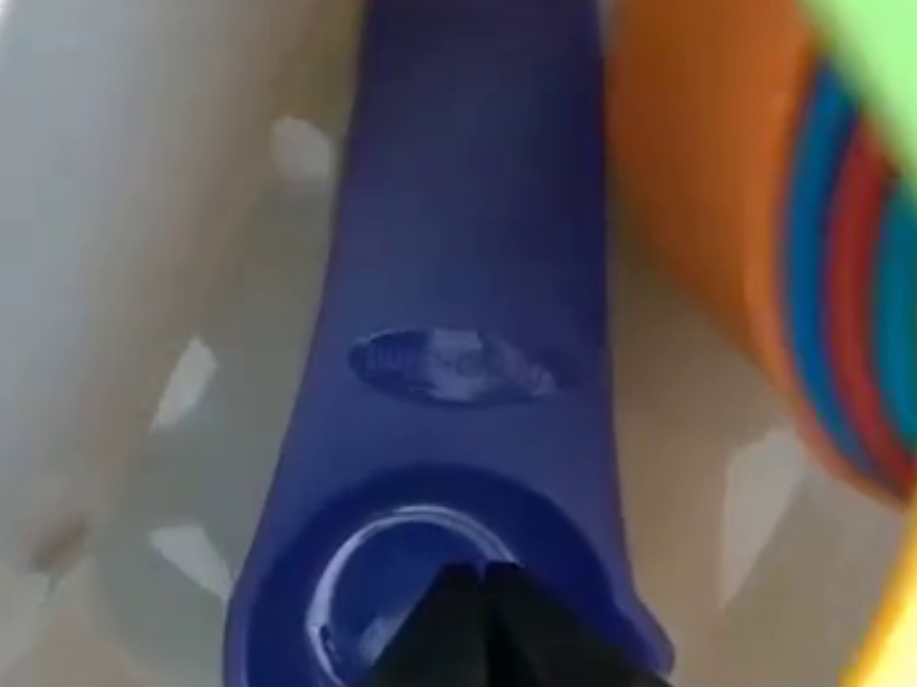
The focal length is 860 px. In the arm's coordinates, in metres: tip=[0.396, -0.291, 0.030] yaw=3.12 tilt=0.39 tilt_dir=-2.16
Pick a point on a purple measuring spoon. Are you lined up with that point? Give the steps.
Purple measuring spoon: at (446, 465)
Going straight down, the gripper lands at: (415, 544)
Error right in the image ≈ 0.000 m
Error up in the image ≈ 0.015 m
Image right, in the arm's axes = (cos(yaw), sin(yaw)) = (cos(3.12), sin(3.12)) = (-1.000, 0.022)
Image up, in the arm's axes = (-sin(yaw), cos(yaw)) = (-0.022, -1.000)
Move = error right * image right + error up * image up = 0.000 * (-1.000, 0.022) + 0.015 * (-0.022, -1.000) = (0.000, -0.015) m
New position = tip + move = (0.396, -0.291) + (0.000, -0.015) = (0.396, -0.306) m
Length of the move = sqrt(0.000^2 + (-0.015)^2) = 0.015 m
Lined up (within 0.02 m)? 0.015 < 0.02, so yes
